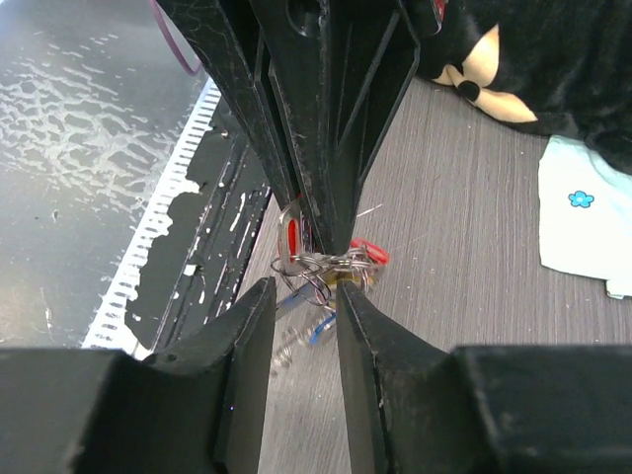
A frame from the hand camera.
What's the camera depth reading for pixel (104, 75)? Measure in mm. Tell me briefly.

Maybe 509 millimeters.

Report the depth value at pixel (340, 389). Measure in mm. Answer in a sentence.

The camera is 372 millimeters from pixel (340, 389).

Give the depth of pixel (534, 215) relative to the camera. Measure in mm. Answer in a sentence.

Pixel (534, 215) sits about 453 millimeters away.

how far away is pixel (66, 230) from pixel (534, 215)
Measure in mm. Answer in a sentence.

They're about 533 millimeters apart.

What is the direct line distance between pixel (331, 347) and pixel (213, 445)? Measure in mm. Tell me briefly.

Roughly 335 millimeters.

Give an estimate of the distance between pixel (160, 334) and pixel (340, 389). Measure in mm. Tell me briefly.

Just about 186 millimeters.

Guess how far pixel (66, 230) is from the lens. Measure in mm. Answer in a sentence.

That's 423 millimeters.

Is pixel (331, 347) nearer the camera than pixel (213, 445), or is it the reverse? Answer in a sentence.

I'd say pixel (213, 445).

